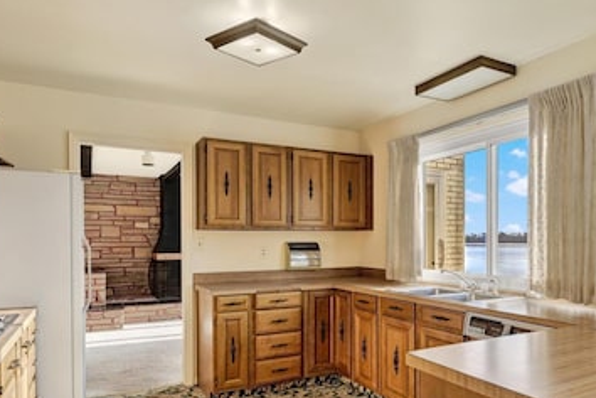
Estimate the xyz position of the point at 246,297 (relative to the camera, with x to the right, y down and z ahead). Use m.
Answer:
(-0.41, 0.85, 3.87)

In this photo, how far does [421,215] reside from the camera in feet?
13.5

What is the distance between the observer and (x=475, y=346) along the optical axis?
168 centimetres

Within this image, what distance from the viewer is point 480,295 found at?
328 centimetres

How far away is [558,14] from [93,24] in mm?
2640

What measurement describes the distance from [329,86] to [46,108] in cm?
228

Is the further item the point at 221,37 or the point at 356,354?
the point at 356,354

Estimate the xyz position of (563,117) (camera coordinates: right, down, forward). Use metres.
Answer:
(1.66, -0.51, 2.72)

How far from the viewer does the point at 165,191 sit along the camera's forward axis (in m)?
8.80

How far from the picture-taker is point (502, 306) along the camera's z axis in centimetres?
268

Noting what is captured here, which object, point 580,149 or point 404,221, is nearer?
point 580,149

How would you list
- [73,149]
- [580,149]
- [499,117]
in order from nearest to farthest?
[580,149]
[499,117]
[73,149]

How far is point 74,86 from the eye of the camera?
4.03 metres

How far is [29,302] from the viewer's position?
2.99m

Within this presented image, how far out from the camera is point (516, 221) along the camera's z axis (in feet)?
10.9

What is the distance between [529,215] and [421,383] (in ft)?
6.09

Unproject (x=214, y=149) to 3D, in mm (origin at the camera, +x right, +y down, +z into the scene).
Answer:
(-698, -414, 4207)

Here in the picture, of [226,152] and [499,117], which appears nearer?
[499,117]

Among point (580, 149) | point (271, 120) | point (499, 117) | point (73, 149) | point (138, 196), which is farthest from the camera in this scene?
point (138, 196)

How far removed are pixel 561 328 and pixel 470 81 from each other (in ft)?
6.50

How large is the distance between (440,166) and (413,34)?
1687 millimetres

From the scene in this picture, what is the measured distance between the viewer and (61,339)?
9.90 feet

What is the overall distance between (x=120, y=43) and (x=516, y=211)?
117 inches
